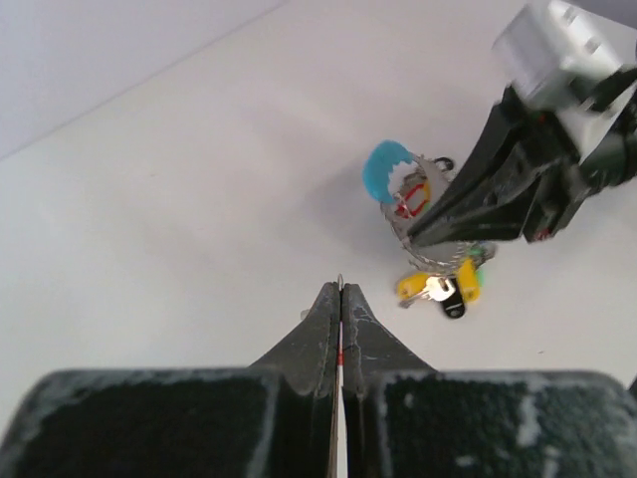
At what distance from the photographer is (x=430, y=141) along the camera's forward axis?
0.52 m

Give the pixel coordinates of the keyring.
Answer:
(418, 198)

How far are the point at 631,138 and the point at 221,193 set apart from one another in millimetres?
406

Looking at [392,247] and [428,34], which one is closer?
[392,247]

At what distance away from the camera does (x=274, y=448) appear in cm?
3.5

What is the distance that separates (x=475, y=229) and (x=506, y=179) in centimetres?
6.0

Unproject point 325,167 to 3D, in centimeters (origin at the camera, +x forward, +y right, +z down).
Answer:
(51.9, 1.0, -8.6)

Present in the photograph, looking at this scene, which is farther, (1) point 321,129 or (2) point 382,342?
(1) point 321,129

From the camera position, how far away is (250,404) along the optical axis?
32 mm

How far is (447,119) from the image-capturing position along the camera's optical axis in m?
0.54

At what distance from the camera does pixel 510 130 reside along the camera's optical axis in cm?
23.8

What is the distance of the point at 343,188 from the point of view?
0.50 meters

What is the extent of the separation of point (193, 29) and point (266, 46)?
107mm

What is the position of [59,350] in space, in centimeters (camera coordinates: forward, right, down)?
(42.8, -24.9, 10.7)

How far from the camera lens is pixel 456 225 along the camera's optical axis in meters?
0.30

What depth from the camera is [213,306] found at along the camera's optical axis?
43.4 cm

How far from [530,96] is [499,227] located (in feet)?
0.41

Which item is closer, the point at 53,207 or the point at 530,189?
the point at 530,189
